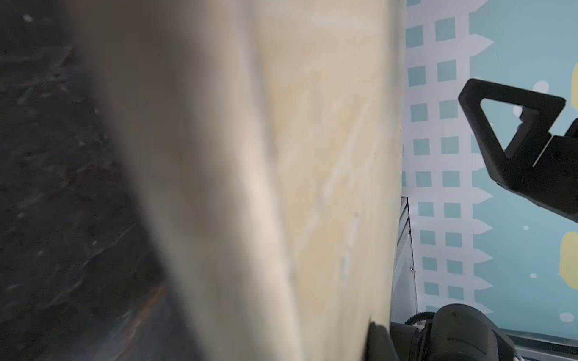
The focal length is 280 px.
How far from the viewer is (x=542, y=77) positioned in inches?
14.26

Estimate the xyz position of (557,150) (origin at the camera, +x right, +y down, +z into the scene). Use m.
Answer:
(0.182, -0.019, 0.167)

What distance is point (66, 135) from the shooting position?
0.116 m

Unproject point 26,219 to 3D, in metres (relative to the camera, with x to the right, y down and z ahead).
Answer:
(-0.085, 0.012, 0.108)

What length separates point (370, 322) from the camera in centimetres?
8.9

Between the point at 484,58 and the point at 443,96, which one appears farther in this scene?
the point at 443,96

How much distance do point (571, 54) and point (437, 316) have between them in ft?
1.268

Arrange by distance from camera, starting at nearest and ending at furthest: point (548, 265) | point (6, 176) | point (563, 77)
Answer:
point (6, 176), point (563, 77), point (548, 265)

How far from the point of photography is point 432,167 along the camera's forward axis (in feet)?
1.600

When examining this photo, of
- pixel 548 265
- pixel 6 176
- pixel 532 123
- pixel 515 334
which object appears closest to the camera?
pixel 6 176

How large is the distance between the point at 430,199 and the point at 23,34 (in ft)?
1.779

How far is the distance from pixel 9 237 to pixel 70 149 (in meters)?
0.032

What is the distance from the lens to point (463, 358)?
8.52 inches

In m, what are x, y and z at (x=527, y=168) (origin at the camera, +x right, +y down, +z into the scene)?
(0.169, -0.008, 0.178)

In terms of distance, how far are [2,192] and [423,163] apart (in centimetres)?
51.7

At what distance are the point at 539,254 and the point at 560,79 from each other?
0.277 meters

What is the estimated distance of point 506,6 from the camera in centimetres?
36.2

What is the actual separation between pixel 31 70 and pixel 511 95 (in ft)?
0.781

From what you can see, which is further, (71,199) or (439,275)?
(439,275)

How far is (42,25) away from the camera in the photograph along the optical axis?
0.361 ft

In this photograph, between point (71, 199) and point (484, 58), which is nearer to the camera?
point (71, 199)

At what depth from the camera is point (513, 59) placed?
37.5 cm

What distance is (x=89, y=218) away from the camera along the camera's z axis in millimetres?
125
